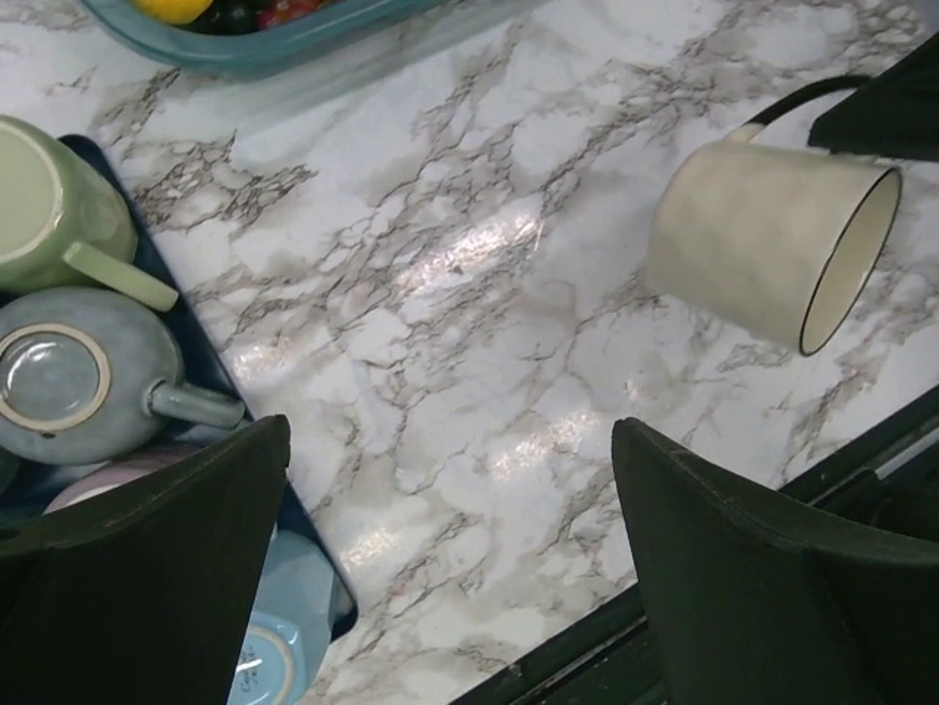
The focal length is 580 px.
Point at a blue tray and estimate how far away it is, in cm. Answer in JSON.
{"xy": [37, 483], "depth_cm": 35.0}
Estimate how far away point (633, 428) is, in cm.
13.5
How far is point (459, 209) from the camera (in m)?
0.416
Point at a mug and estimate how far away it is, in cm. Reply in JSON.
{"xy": [771, 235], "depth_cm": 24.8}
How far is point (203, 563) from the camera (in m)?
0.104
